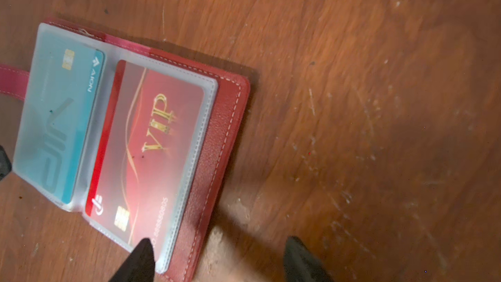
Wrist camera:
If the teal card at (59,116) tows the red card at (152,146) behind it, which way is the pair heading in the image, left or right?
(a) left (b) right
(a) left
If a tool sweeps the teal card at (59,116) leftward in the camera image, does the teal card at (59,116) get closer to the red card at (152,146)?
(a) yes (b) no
(b) no
